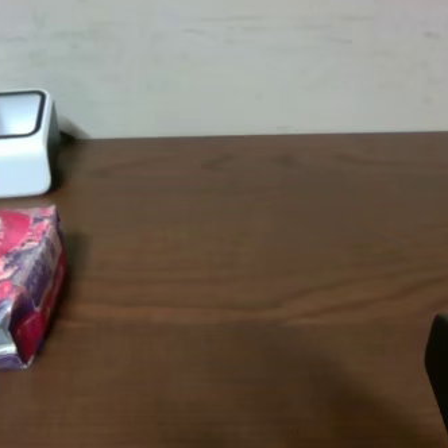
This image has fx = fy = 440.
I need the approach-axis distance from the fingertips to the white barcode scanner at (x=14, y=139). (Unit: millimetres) 375 millimetres
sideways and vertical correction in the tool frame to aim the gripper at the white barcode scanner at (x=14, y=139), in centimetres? left by 19.6 centimetres, down by 5.9 centimetres
